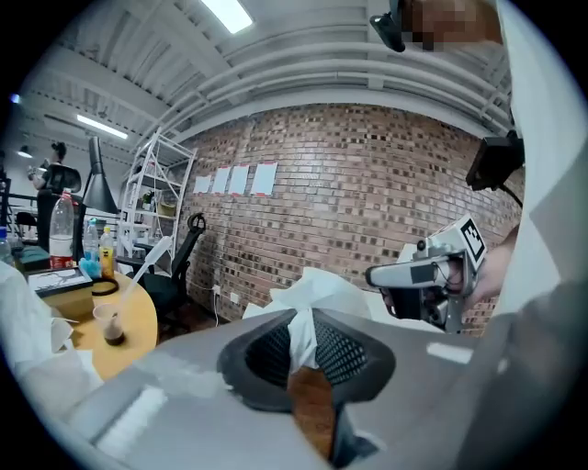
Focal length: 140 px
**How much farther than the spot at pixel (303, 242) is the spot at pixel (230, 232) from the camera? Measure in centimeters. Use a full sentence.**
Depth-wise, the spot at pixel (230, 232) exceeds the spot at pixel (303, 242) by 21.3 cm.

**Guess how far the spot at pixel (265, 123) is from the lens. Measure in centimeters. Use a full sentence.**
Looking through the camera, the spot at pixel (265, 123) is about 120.3 cm away.

**Is the spot at pixel (248, 181) located more distant from the camera compared to the spot at pixel (323, 240)? Write 1 for yes and 0 for no.**
1

**What distance is the spot at pixel (367, 211) from the camera at? Measure in centimeters. Use a full sentence.**
Seen from the camera, the spot at pixel (367, 211) lies at a depth of 90.0 cm.

**How far does the spot at pixel (367, 211) sit from the spot at pixel (265, 123)? Measure in centimeters. Use a full sentence.**
The real-world distance between the spot at pixel (265, 123) and the spot at pixel (367, 211) is approximately 136.8 cm.

